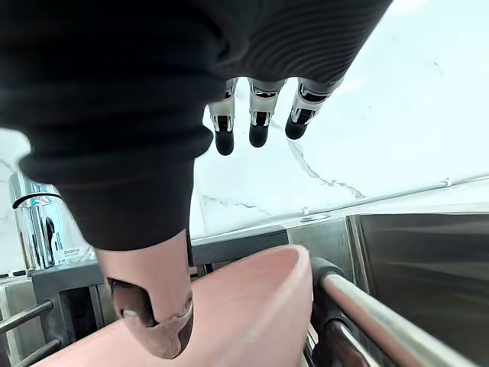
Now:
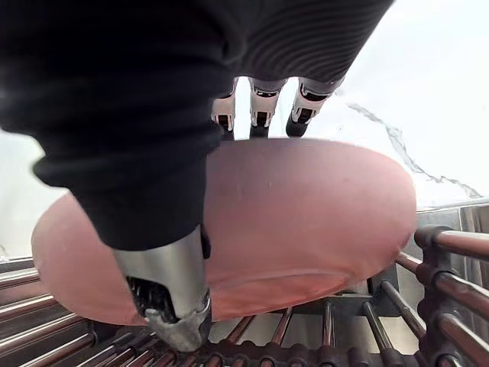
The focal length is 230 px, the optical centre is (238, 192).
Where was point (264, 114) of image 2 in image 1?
on the gripper
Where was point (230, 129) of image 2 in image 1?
on the gripper
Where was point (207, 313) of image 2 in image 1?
on the gripper
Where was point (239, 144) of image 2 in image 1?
on the gripper
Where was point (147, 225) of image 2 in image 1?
on the gripper
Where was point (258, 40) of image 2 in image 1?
on the gripper
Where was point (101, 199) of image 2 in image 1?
on the gripper
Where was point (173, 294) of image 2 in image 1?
on the gripper
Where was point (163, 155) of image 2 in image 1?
on the gripper
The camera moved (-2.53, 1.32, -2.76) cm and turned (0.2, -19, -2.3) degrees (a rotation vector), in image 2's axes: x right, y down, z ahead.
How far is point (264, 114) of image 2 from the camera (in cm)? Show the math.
Match in image 1: it moves with the camera, so can't triangulate
Estimated depth ≈ 15.5 cm
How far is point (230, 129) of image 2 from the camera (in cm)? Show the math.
Match in image 1: it moves with the camera, so can't triangulate
Estimated depth ≈ 14.5 cm
